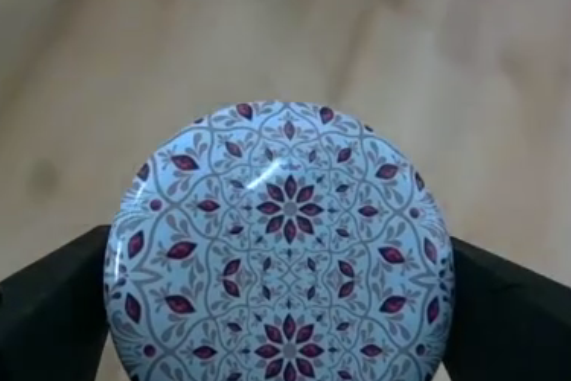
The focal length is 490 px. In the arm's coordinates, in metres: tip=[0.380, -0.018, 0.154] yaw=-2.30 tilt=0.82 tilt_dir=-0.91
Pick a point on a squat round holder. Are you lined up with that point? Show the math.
Squat round holder: at (280, 256)
Where the gripper would land if lowered vertically: (267, 247)
Error right in the picture ≈ -0.005 m, ignoring height (the point only appears right of the landing spot because of the viewpoint)
Error up in the picture ≈ -0.010 m
Picture right, in the arm's axes = (cos(yaw), sin(yaw)) = (cos(-2.30), sin(-2.30)) = (-0.666, -0.746)
Picture up, in the arm's axes = (-sin(yaw), cos(yaw)) = (0.746, -0.666)
Move = error right × picture right + error up × picture up = -0.005 × (-0.666, -0.746) + (-0.010) × (0.746, -0.666) = (-0.004, 0.010) m
Target = tip + move = (0.380, -0.018) + (-0.004, 0.010) = (0.376, -0.008) m
Distance to move = √((-0.004)² + 0.010²) = 0.011 m
Lined up (within 0.02 m)? 0.011 < 0.02, so yes
